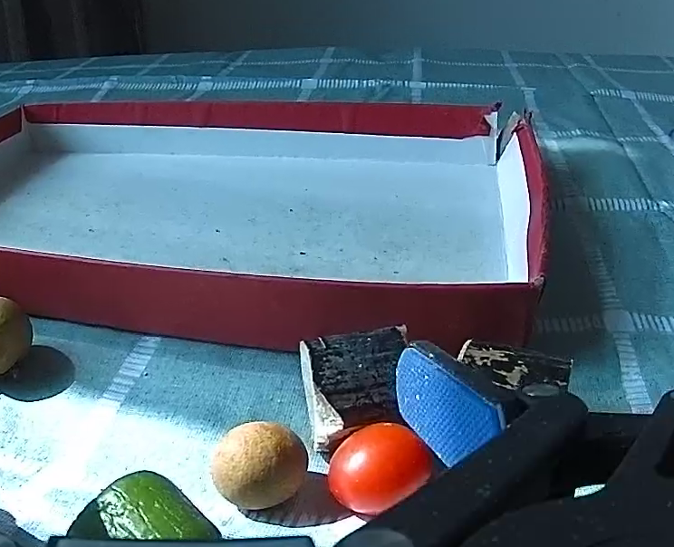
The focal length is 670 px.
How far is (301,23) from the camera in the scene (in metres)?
1.26

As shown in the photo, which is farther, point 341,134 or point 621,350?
point 341,134

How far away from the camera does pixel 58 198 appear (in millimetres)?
360

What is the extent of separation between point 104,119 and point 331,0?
0.91 m

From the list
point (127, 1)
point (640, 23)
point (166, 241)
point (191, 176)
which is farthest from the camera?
point (127, 1)

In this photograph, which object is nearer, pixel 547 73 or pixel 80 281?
pixel 80 281

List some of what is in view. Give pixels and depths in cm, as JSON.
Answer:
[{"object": "red box", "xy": [188, 295], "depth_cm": 23.7}]

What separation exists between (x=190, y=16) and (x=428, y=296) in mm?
1270

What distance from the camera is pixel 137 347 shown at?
248 millimetres

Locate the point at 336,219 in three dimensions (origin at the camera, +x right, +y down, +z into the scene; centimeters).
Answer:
(0.0, -2.7, 33.7)

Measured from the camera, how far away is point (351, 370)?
0.632ft

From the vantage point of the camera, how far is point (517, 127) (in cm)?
36.6

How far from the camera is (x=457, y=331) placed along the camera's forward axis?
0.23 metres

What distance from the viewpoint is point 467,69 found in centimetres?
60.1

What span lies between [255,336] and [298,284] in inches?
1.16

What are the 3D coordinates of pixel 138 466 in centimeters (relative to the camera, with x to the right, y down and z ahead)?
(-5.8, 6.0, 19.6)

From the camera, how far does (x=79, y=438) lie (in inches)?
8.05

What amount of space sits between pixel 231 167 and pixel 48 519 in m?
0.26
